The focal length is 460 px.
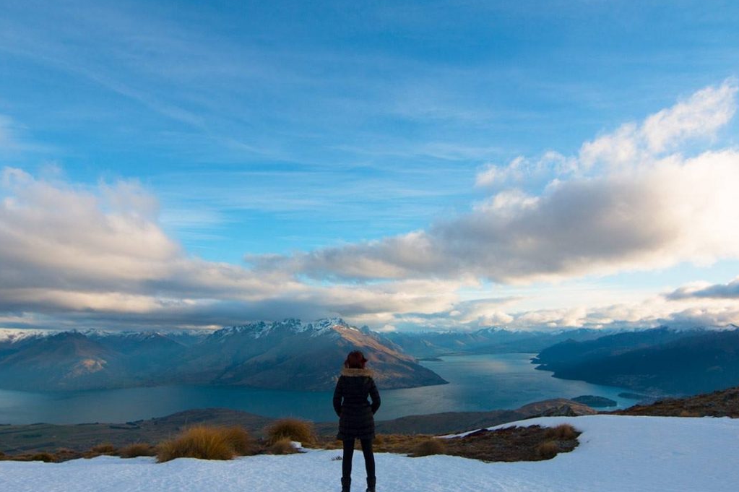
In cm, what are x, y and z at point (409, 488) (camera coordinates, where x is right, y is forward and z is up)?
(64, 697, -391)

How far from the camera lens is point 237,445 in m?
12.7

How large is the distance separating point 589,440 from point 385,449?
5.51 metres

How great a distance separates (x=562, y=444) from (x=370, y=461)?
673 cm

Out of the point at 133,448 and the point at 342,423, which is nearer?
the point at 342,423

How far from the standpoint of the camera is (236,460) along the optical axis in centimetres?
1055

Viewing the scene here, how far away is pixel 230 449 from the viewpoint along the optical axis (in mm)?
11332

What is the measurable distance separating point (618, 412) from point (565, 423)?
679 cm

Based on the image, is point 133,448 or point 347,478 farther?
point 133,448

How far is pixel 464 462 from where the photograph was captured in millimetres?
9792

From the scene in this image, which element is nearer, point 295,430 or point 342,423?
point 342,423

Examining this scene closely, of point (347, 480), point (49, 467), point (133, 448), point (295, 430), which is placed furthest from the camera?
point (295, 430)

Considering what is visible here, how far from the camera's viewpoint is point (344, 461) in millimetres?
6352

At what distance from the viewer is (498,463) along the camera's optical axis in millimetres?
9594

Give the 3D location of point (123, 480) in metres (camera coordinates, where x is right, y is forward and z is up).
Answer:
(-4.30, 7.83, -4.18)

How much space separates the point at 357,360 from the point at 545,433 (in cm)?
874

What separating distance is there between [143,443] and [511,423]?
12.7m

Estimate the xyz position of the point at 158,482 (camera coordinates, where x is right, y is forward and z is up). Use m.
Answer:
(-3.59, 7.59, -4.10)

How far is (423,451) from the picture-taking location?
37.7 ft

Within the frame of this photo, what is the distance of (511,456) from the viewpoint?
1097 cm

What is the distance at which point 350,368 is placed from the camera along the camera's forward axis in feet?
23.3

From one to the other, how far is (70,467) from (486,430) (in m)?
12.4

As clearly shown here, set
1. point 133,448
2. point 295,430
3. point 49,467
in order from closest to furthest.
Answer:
point 49,467, point 133,448, point 295,430
